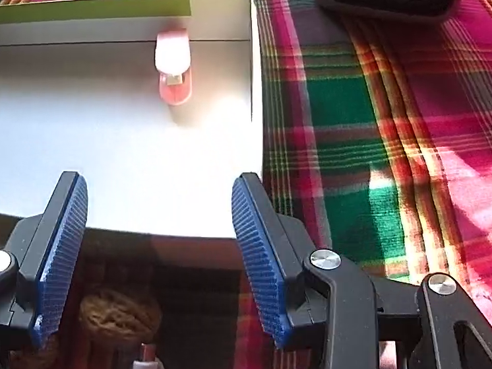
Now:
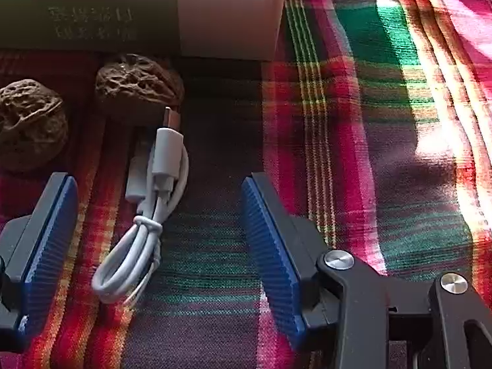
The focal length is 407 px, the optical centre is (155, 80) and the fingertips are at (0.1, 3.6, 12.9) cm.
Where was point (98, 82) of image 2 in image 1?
[81, 314]
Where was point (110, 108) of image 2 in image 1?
[93, 336]
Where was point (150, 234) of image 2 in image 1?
out of view
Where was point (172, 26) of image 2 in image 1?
[148, 249]
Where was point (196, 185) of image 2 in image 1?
out of view
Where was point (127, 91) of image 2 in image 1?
[106, 331]
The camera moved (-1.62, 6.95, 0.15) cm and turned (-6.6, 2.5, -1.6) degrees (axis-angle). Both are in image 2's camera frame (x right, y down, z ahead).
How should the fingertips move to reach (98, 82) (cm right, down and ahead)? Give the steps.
Same point in image 1: (81, 314)
Lens distortion: too large to triangulate
Depth ≈ 13.6 cm
Right of the camera = (x − centre x) × depth ÷ focal length = (98 − 155) × 13.6 ÷ 407 = -1.9 cm
Down from the camera = (y − centre y) × depth ÷ focal length = (82 − 80) × 13.6 ÷ 407 = 0.1 cm
Offset = (right, down, depth) − fingertips = (-1.9, 0.1, 13.6) − (0.1, 3.6, 12.9) = (-2.0, -3.5, 0.7) cm
Between the fingers? no
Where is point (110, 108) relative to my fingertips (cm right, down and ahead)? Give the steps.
Same point in image 1: (93, 336)
Lens distortion: too large to triangulate
Depth ≈ 13.4 cm
Right of the camera = (x − centre x) × depth ÷ focal length = (110 − 155) × 13.4 ÷ 407 = -1.5 cm
Down from the camera = (y − centre y) × depth ÷ focal length = (108 − 80) × 13.4 ÷ 407 = 0.9 cm
Offset = (right, down, depth) − fingertips = (-1.5, 0.9, 13.4) − (0.1, 3.6, 12.9) = (-1.6, -2.7, 0.5) cm
Between the fingers? no
